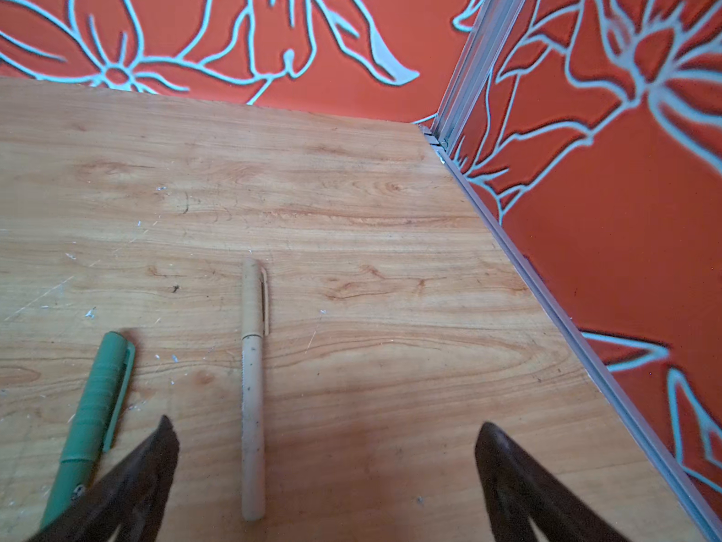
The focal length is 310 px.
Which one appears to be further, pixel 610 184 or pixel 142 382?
pixel 610 184

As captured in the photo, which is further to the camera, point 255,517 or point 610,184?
point 610,184

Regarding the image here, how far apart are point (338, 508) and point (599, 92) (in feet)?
1.290

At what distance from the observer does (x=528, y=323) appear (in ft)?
0.849

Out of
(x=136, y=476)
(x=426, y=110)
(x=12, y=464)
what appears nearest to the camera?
(x=136, y=476)

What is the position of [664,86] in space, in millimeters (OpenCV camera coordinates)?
(241, -139, 275)

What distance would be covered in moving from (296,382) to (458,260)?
0.588 ft

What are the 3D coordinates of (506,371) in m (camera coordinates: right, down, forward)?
(0.096, 0.064, 0.223)

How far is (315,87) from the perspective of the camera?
41.7 cm

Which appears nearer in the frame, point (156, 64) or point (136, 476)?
point (136, 476)

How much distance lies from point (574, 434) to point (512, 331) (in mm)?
67

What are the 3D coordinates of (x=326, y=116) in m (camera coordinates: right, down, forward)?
(-0.049, -0.195, 0.406)

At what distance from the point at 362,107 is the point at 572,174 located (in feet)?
0.911

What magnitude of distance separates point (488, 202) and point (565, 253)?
128 mm

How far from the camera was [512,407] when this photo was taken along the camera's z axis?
20.7 cm

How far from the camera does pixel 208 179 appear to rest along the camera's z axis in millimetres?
267

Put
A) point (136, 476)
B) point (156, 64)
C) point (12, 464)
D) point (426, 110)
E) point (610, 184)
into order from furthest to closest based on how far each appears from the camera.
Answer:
1. point (426, 110)
2. point (156, 64)
3. point (610, 184)
4. point (12, 464)
5. point (136, 476)

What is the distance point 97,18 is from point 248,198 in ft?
0.920

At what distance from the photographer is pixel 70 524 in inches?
2.16

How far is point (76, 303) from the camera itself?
16.6 cm

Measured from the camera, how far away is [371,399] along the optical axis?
183 mm

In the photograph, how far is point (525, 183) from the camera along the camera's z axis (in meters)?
0.395

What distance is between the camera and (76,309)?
0.540 feet
